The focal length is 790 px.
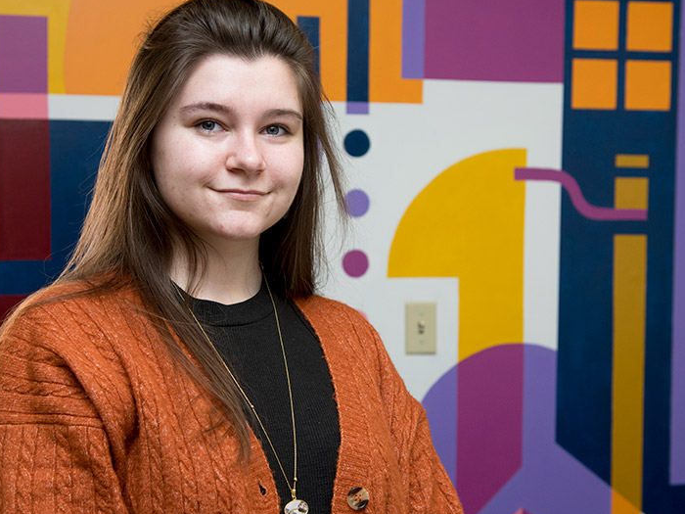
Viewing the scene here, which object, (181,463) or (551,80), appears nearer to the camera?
(181,463)

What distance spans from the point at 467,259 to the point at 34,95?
988 mm

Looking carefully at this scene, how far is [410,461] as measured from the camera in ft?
3.89

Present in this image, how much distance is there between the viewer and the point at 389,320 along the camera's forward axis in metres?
1.76

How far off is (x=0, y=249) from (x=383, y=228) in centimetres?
81

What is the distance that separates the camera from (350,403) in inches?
43.2

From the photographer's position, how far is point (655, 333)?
6.28 ft

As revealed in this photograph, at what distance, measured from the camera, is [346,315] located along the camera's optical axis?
1254 millimetres

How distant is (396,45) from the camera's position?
5.66 feet

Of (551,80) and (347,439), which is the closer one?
(347,439)

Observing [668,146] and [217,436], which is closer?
[217,436]

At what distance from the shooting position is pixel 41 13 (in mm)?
1533

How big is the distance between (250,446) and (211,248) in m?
0.28

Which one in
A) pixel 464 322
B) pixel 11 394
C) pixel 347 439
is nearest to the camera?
pixel 11 394

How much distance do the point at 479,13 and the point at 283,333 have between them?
988mm

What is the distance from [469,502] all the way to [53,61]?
1.31 m

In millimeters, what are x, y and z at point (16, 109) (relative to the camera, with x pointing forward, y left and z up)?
(1534, 655, 297)

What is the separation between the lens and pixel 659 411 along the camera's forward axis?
192cm

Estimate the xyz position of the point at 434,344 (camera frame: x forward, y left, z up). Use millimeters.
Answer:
(1788, -202, -192)

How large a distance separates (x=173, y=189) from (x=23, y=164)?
0.71 meters

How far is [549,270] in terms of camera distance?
1.84 m

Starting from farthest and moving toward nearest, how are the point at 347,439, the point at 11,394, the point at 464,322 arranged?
the point at 464,322 → the point at 347,439 → the point at 11,394

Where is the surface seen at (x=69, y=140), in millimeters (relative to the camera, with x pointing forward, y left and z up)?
(1572, 556, 238)
